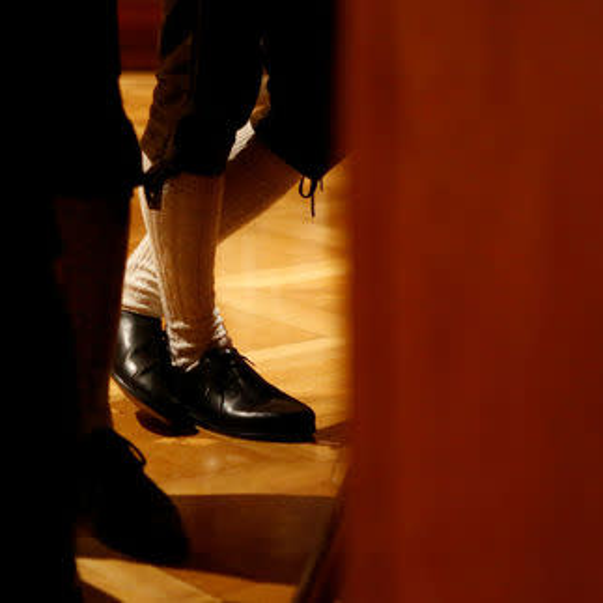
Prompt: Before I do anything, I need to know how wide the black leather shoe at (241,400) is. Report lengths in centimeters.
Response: approx. 9.8 cm

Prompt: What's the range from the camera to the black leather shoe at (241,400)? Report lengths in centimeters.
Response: approx. 242.4 cm

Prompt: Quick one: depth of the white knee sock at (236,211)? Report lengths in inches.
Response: approx. 100.7 in

